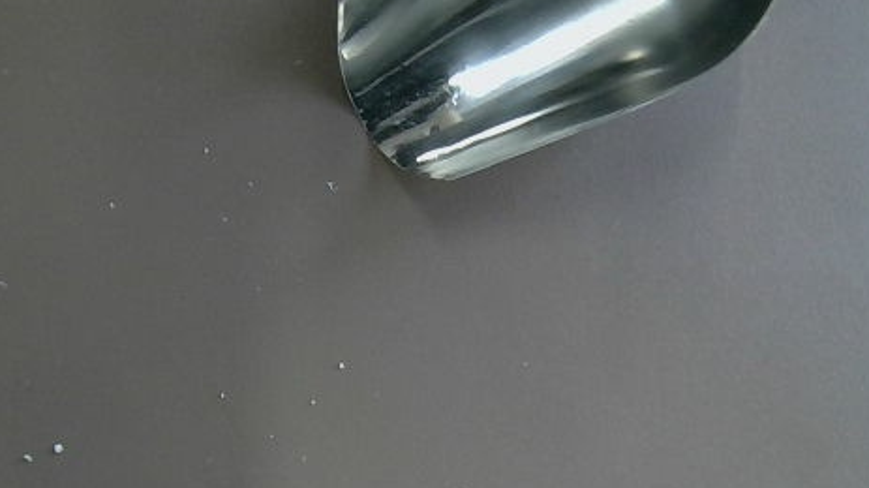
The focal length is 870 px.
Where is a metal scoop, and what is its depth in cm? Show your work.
Position in the image: (494, 38)
Opposite edges: (338, 51), (731, 51)
Apparent size = 731 - 338 = 393 px
True size: about 12.6 cm
Depth = focal length * true size / apparent size = 870 * 12.6 / 393 = 27.9 cm
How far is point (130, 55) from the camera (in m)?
0.301
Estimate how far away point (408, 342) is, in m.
0.312
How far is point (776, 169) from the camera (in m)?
0.314
